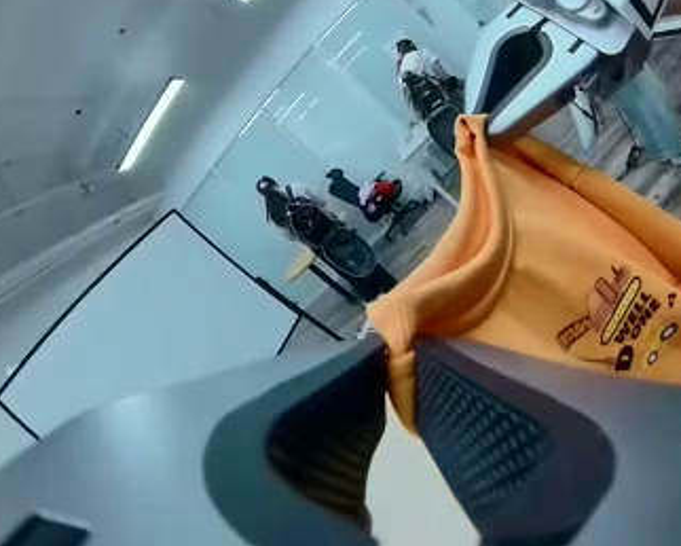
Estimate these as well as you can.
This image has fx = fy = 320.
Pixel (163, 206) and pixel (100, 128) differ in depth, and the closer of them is pixel (100, 128).
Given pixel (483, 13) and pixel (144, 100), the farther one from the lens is pixel (144, 100).
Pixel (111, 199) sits 4.16 metres from the camera.
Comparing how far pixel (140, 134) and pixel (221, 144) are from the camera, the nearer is pixel (140, 134).
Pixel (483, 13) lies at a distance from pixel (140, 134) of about 4.40 metres.
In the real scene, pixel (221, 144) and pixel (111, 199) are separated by 1.85 metres, point to point.
